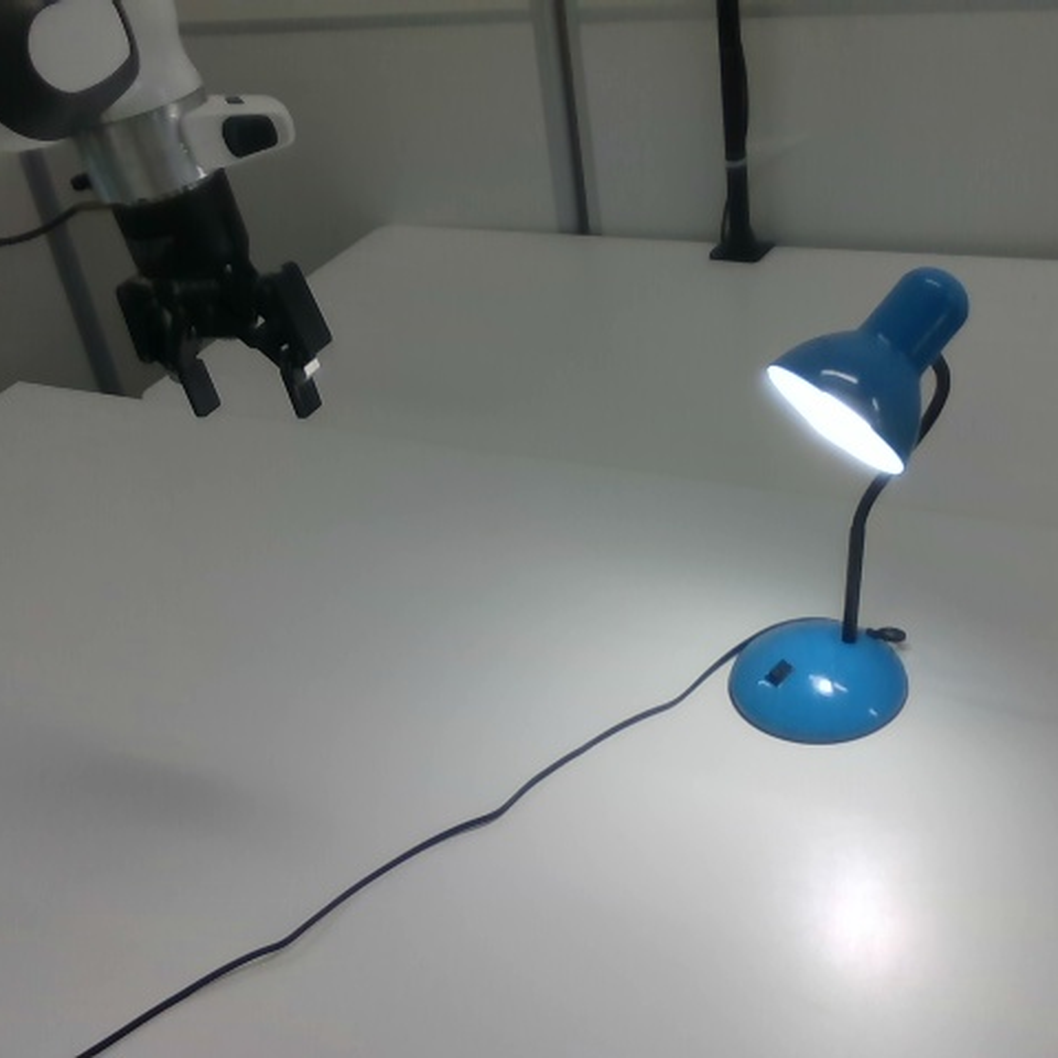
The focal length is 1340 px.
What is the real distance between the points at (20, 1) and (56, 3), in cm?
1.8
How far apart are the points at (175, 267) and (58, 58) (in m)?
0.161
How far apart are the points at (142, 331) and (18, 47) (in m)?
0.259
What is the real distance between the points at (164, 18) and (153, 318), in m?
0.212
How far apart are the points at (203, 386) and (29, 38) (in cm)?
30.1
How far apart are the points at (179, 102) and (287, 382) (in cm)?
18.8
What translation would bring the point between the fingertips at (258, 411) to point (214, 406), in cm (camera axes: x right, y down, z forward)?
-3.7, -0.5, 2.3
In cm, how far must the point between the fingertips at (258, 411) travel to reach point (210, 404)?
4.4
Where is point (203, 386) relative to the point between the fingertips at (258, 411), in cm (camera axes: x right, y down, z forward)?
-4.2, -1.8, 1.3
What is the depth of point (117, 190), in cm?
81.2
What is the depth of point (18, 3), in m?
0.689
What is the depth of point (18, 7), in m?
0.688
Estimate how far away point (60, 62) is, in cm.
70.7
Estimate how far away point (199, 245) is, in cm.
83.8
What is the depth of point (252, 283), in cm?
86.2
